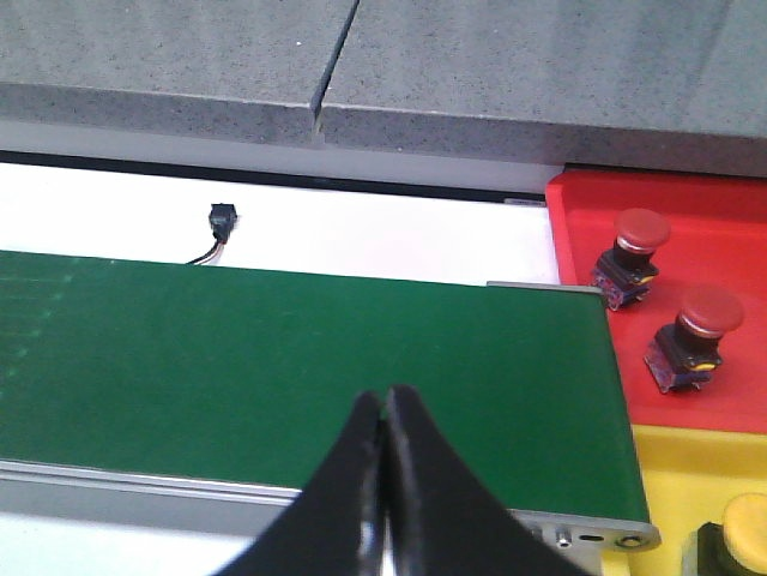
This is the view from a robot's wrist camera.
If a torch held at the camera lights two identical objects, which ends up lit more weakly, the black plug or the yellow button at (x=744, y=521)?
The black plug
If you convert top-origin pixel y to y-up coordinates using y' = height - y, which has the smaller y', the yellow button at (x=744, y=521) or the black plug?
The yellow button
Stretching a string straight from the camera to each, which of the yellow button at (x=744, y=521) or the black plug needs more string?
The black plug
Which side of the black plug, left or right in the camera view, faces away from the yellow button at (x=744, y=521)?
Left
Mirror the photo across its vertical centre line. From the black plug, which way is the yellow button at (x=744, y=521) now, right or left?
Left
